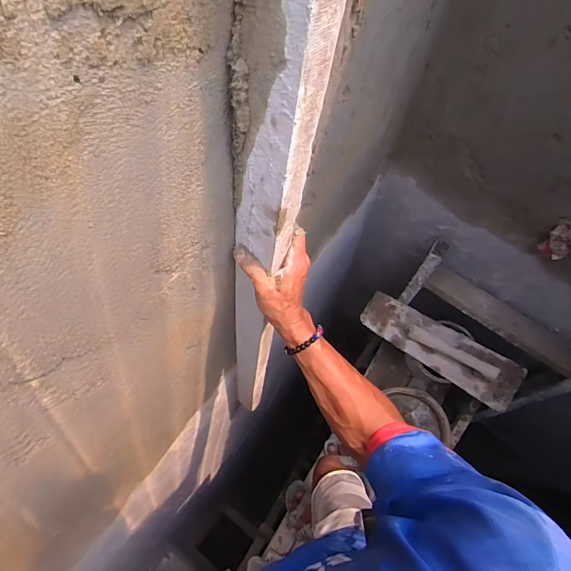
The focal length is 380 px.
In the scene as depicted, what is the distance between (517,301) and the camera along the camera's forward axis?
1.069 m

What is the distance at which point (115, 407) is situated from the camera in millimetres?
456

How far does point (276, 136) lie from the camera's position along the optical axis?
29.9cm

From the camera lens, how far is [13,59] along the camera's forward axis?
162mm

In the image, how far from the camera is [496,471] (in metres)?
2.056

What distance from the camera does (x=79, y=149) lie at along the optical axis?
0.212m

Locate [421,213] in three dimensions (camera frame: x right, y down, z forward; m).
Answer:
(0.371, -0.198, 1.036)

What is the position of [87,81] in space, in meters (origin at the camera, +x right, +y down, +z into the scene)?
(-0.101, -0.104, 0.194)

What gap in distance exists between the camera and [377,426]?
0.482 metres

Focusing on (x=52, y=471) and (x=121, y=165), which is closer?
(x=121, y=165)

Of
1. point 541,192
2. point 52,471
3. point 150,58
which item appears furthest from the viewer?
point 541,192

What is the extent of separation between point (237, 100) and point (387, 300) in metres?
1.021

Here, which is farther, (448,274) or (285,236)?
(448,274)

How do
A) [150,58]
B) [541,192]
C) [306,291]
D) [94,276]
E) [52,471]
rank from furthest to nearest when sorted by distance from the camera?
[306,291], [541,192], [52,471], [94,276], [150,58]

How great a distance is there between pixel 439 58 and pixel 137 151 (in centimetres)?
61.6

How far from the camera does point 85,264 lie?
0.887ft

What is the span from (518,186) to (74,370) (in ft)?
2.676

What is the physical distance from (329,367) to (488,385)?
0.858 meters

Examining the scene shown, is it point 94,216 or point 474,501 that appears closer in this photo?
point 94,216

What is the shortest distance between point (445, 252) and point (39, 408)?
1036mm

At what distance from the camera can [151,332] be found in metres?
0.419

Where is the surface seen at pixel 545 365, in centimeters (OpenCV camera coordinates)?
(73.8, 22.8, 107.7)

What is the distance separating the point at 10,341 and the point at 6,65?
0.560ft
